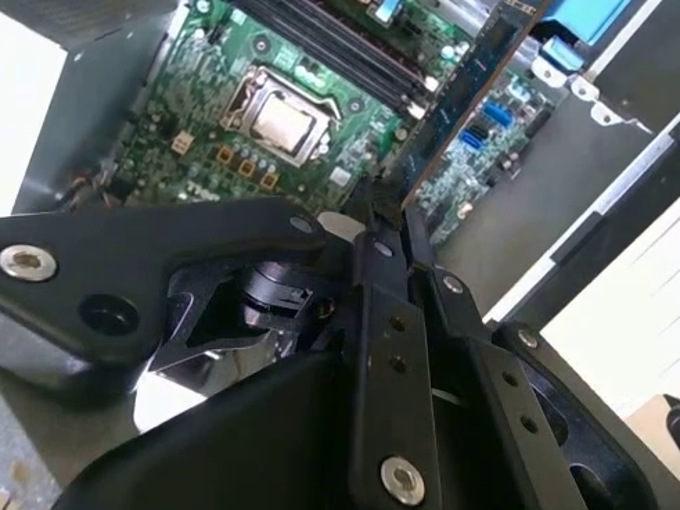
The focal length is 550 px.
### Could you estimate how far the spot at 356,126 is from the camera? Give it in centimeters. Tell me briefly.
About 39.4cm from the camera.

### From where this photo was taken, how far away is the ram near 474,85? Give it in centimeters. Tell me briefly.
14.2cm.

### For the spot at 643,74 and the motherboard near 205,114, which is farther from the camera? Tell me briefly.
The motherboard near 205,114 sits farther back.

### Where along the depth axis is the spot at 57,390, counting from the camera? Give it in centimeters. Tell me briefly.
Maybe 6.7cm.

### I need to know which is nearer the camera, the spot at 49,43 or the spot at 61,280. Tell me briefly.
That's the spot at 61,280.

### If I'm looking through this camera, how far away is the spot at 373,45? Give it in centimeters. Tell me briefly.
Its depth is about 35.6cm.

